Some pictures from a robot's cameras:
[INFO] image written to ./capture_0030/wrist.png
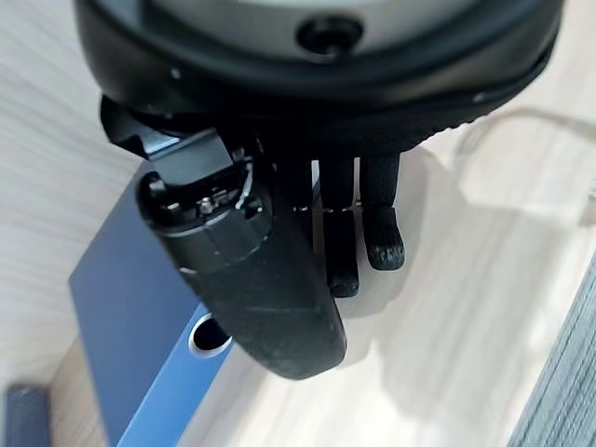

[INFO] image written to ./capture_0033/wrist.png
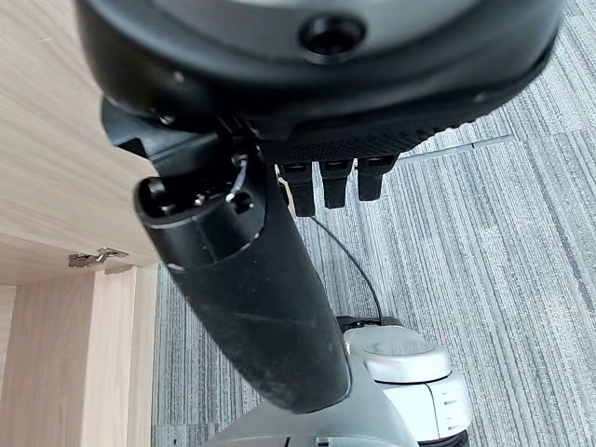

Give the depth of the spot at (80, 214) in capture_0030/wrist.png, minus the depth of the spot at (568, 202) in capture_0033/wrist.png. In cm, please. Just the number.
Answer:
-26.0
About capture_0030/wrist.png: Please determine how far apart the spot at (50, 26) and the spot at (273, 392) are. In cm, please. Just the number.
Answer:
32.4
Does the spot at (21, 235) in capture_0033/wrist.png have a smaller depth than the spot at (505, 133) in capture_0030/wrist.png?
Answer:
no
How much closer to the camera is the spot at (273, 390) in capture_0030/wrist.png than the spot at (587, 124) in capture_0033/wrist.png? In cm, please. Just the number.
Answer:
42.7
